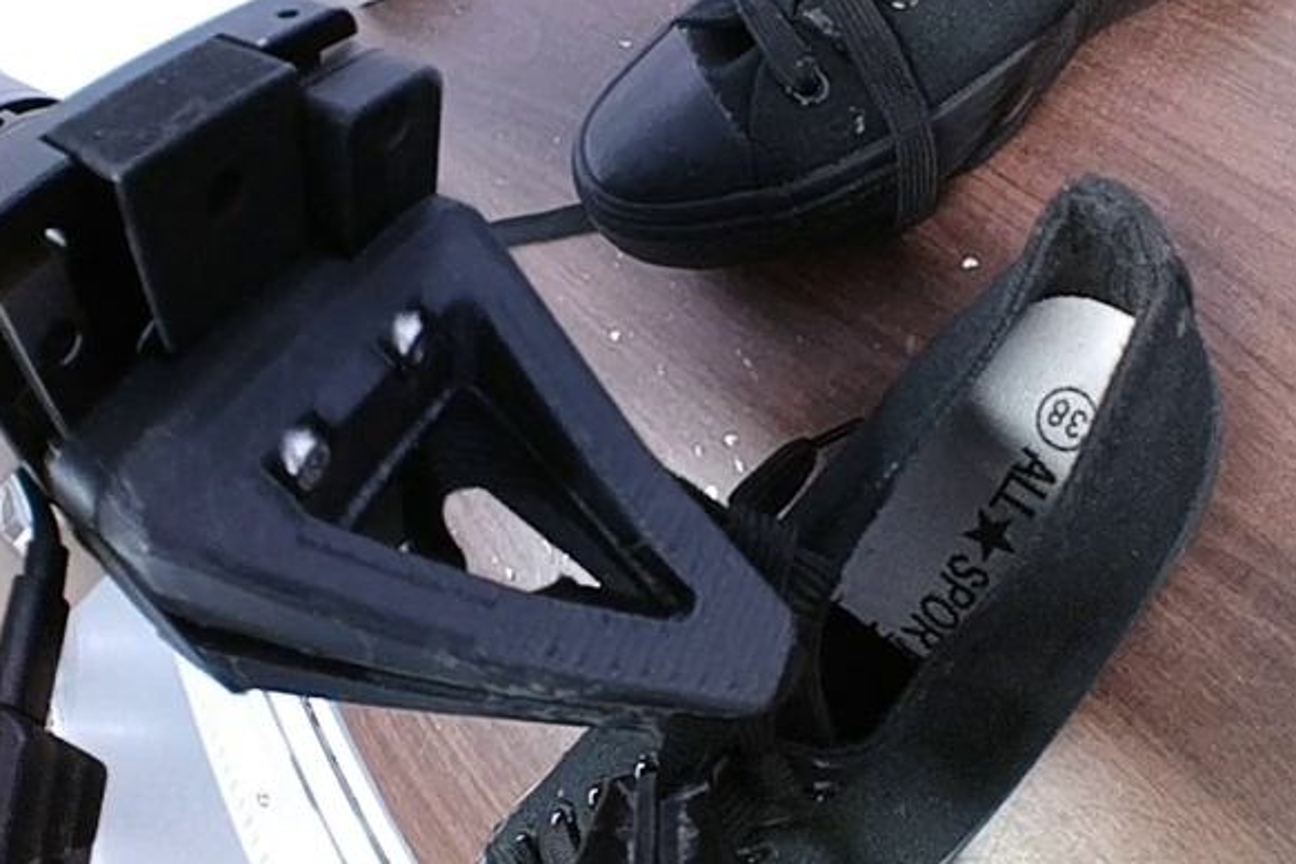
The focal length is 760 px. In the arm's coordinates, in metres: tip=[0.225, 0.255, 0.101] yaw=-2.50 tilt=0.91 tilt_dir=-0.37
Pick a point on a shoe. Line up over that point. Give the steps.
Shoe: at (1001, 518)
Spot straight below the gripper: (733, 779)
Offset right in the image ≈ 0.037 m
Offset up in the image ≈ 0.042 m
Image right, in the arm's axes = (cos(yaw), sin(yaw)) = (cos(-2.50), sin(-2.50)) = (-0.801, -0.598)
Image up, in the arm's axes = (-sin(yaw), cos(yaw)) = (0.598, -0.801)
Move = offset right × image right + offset up × image up = 0.037 × (-0.801, -0.598) + 0.042 × (0.598, -0.801) = (-0.005, -0.056) m
New position = tip + move = (0.225, 0.255) + (-0.005, -0.056) = (0.220, 0.199) m
Distance to move = √((-0.005)² + (-0.056)²) = 0.056 m
Lined up before the move (within 0.02 m)? 0.056 ≥ 0.02, so no
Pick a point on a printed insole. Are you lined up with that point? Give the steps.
Printed insole: at (985, 474)
Spot straight below the gripper: (733, 779)
Offset right in the image ≈ 0.035 m
Offset up in the image ≈ 0.052 m
Image right, in the arm's axes = (cos(yaw), sin(yaw)) = (cos(-2.50), sin(-2.50)) = (-0.801, -0.598)
Image up, in the arm's axes = (-sin(yaw), cos(yaw)) = (0.598, -0.801)
Move = offset right × image right + offset up × image up = 0.035 × (-0.801, -0.598) + 0.052 × (0.598, -0.801) = (0.003, -0.063) m
New position = tip + move = (0.225, 0.255) + (0.003, -0.063) = (0.228, 0.192) m
Distance to move = √(0.003² + (-0.063)²) = 0.063 m
Lined up (within 0.02 m)? 0.063 ≥ 0.02, so no
